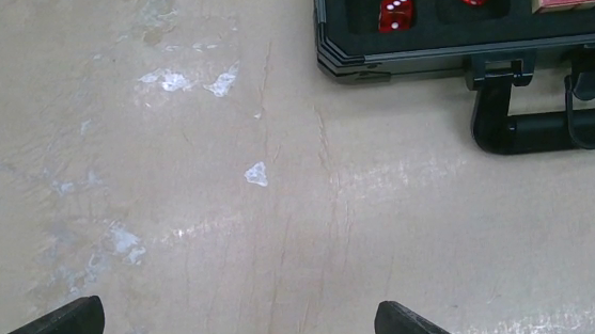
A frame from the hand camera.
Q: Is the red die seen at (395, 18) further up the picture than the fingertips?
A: yes
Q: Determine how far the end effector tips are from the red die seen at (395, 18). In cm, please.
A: ~21.7 cm
